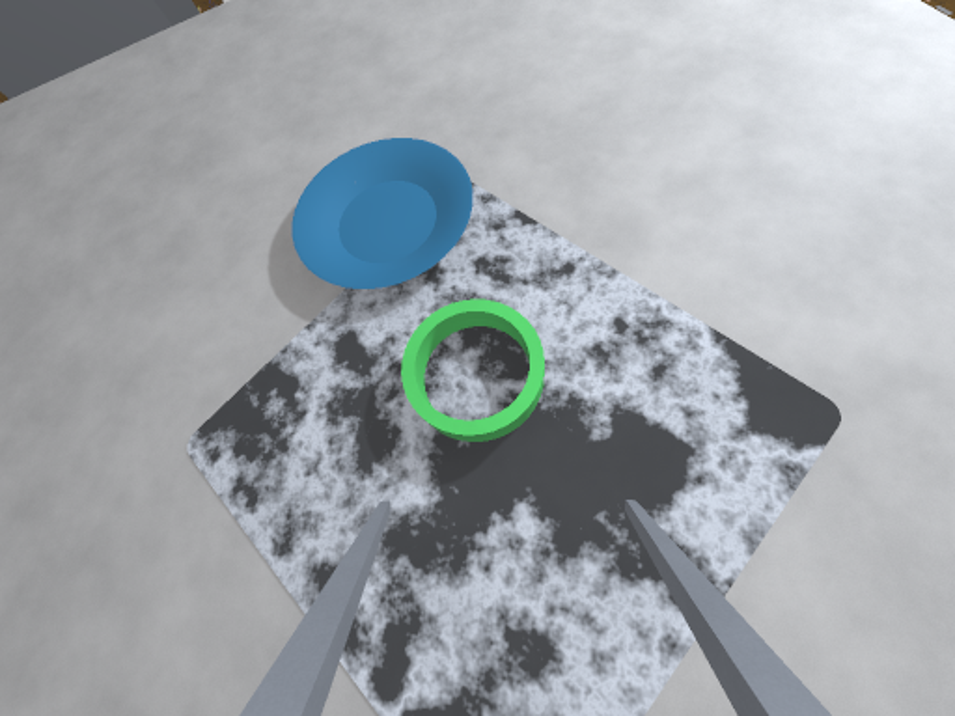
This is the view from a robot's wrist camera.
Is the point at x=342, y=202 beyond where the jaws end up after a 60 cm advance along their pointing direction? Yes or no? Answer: No
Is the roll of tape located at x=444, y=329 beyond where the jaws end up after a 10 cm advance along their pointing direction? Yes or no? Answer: Yes
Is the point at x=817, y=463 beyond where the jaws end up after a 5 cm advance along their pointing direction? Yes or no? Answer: Yes
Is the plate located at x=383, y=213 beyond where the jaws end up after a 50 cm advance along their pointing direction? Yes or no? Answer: No
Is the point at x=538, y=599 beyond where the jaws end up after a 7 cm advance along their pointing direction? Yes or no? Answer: No
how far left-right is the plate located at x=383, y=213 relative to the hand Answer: Left by 9.4 cm
